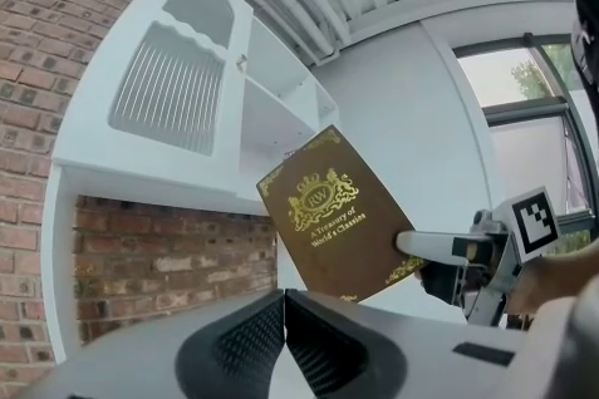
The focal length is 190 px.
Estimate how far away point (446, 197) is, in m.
0.84
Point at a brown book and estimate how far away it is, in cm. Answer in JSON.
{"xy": [339, 221], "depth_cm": 22.9}
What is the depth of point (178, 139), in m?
0.29
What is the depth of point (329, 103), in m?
0.96
